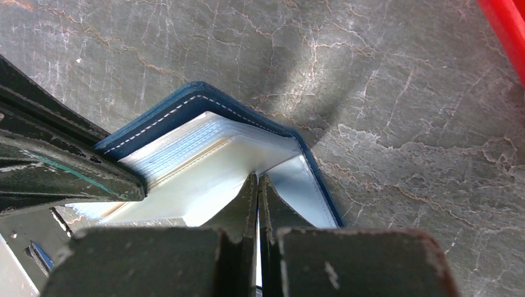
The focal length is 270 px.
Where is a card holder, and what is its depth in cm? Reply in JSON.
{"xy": [179, 114], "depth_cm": 8.7}
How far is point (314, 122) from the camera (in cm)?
14.1
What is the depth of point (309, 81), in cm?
13.9
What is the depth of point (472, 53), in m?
0.107
